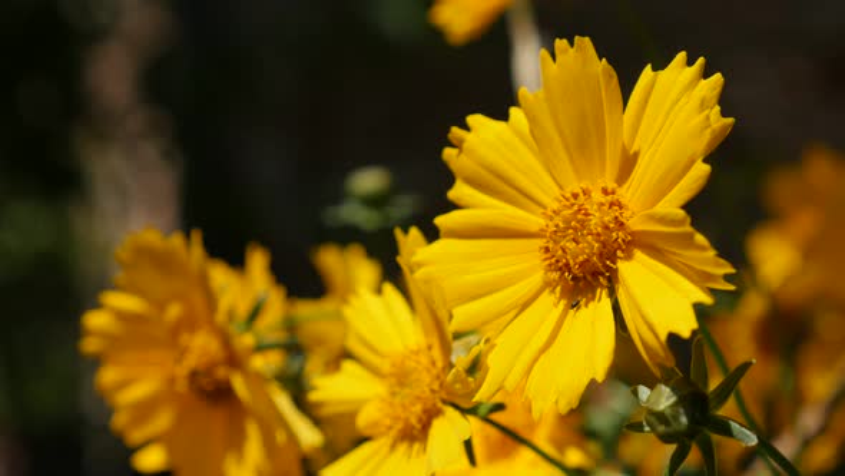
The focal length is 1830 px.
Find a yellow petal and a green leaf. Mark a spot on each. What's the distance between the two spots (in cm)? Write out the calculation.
Yellow petal: pixel (672, 131), depth ≈ 25.1 cm
Green leaf: pixel (699, 363), depth ≈ 24.6 cm
Offset across the image ≈ 3.2 cm
Depth offset = 25.1 - 24.6 = 0.5 cm
Straight-line distance = sqrt(offset across the image^2 + depth offset^2) = sqrt(3.2^2 + 0.5^2) = 3.2 cm
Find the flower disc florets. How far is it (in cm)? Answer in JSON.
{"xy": [585, 238], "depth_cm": 26.7}
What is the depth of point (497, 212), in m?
0.273
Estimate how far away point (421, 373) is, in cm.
28.3
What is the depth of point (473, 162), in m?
0.272
